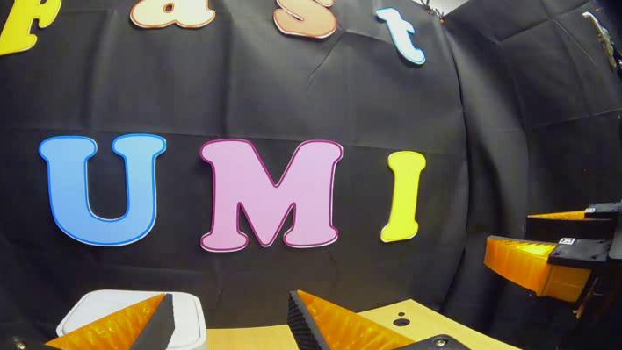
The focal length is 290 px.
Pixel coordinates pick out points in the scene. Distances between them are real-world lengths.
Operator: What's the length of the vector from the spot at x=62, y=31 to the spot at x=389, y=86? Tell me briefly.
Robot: Close to 98.6cm.
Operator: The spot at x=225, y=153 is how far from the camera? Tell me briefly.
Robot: About 63.7cm.
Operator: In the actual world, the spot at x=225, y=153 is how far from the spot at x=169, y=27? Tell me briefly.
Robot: Close to 42.6cm.
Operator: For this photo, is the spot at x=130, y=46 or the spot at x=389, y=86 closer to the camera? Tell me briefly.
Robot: The spot at x=130, y=46 is nearer.
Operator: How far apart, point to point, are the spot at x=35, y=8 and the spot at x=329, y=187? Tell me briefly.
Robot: About 107.9cm.
